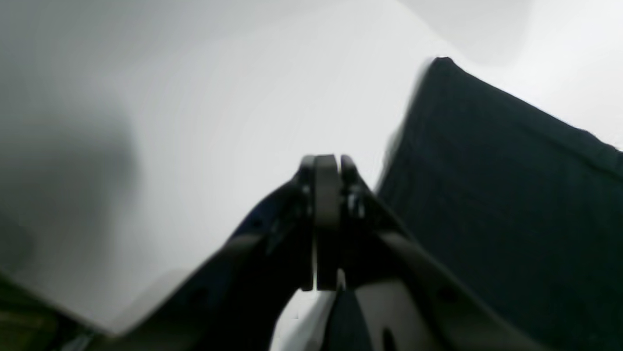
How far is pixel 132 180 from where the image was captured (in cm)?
27.1

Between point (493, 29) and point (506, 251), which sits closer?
point (506, 251)

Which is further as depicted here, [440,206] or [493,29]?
[493,29]

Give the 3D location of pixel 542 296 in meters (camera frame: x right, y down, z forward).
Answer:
(0.188, 0.099, 0.247)

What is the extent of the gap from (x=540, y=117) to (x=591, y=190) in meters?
0.088

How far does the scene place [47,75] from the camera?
31.1cm

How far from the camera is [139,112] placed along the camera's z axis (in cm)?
30.0

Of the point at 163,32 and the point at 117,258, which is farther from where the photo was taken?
the point at 163,32

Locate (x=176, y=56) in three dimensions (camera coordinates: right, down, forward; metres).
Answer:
(-0.139, -0.123, 0.332)

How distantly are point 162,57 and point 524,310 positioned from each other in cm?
40.4

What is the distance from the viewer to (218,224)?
0.258 meters

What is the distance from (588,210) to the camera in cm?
28.1

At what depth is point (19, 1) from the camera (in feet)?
1.140

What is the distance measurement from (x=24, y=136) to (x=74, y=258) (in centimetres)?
12.9

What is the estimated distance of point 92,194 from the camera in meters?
0.264

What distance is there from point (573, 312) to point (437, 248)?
11.9 centimetres

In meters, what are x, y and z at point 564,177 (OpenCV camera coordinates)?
(0.246, 0.002, 0.295)

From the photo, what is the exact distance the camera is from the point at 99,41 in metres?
0.334

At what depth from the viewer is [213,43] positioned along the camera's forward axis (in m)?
0.344

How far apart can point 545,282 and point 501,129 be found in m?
0.149

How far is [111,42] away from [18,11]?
0.109 m
